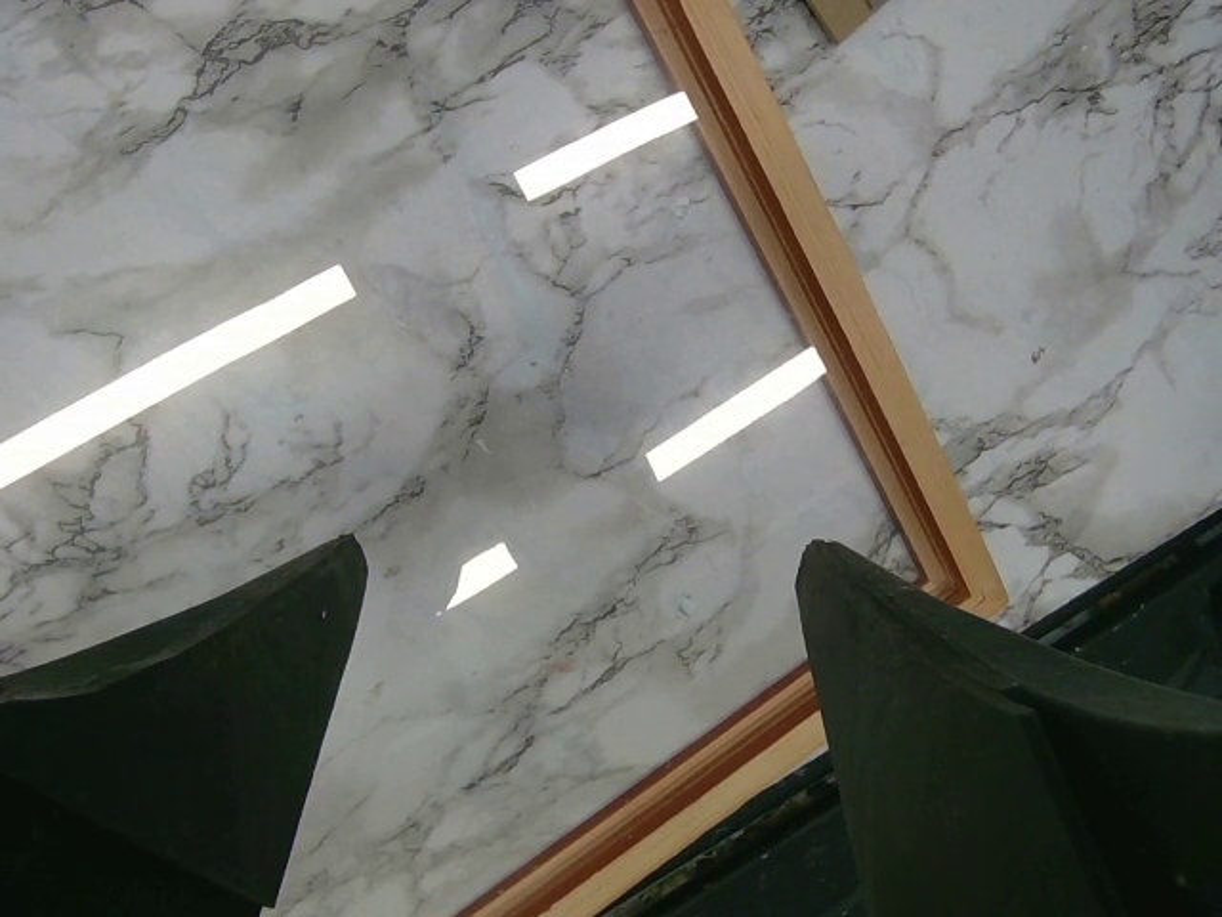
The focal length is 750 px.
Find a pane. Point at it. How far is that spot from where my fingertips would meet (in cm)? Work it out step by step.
Where the fingertips would meet: pixel (584, 562), depth ~ 14.9 cm
Pane: pixel (575, 612), depth ~ 26.3 cm
Ahead = object depth - fingertip depth = 26.3 - 14.9 = 11.4 cm
Right of the fingertips ~ -0.8 cm
Down from the fingertips ~ 3.2 cm
Total distance = sqrt(ahead**2 + right**2 + down**2) = sqrt(11.4**2 + (-0.8)**2 + 3.2**2) = 11.9 cm
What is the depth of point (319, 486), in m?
0.235
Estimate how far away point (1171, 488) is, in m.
0.321
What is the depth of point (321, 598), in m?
0.131
